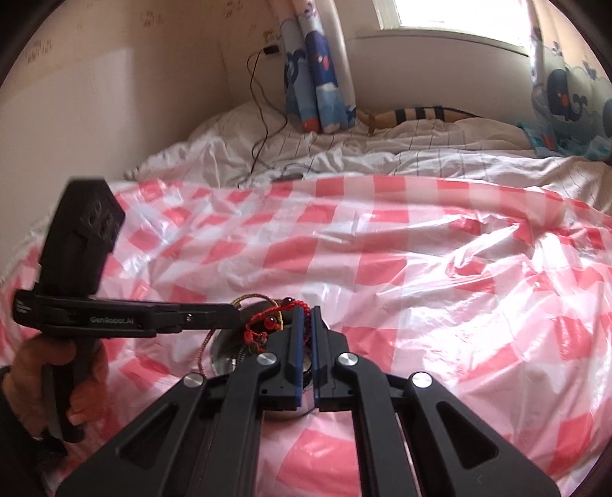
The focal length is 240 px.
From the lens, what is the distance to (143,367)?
20.2 cm

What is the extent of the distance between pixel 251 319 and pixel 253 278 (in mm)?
104

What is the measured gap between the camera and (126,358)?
21.3cm

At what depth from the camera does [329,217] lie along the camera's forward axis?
1.149ft

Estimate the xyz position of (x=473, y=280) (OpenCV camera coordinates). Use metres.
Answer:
(0.189, 0.028, 0.219)

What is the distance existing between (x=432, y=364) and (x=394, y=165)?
47.4 cm

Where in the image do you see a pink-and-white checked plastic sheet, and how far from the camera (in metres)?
(383, 249), 0.284 metres

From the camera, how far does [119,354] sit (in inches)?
8.88

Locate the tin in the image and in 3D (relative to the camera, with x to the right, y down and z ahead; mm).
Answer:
[226,354], at (-66, 79, 172)

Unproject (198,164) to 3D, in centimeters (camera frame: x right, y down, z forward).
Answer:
(-31.3, -26.5, 59.2)

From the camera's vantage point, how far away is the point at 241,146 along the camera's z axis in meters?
0.66

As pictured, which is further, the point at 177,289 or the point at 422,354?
the point at 177,289

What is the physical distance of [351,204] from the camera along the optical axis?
37.5 centimetres

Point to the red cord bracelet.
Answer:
(269, 320)

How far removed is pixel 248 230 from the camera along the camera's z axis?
0.37m

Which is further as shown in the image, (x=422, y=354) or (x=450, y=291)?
(x=450, y=291)

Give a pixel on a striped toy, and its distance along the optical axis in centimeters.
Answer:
[421,115], 65.0 centimeters

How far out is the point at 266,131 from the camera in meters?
0.69

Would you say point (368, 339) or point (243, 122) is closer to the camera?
point (368, 339)

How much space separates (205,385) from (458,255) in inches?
11.69

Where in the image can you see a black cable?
[270, 132]

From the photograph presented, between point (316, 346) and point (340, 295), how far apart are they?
0.538 feet
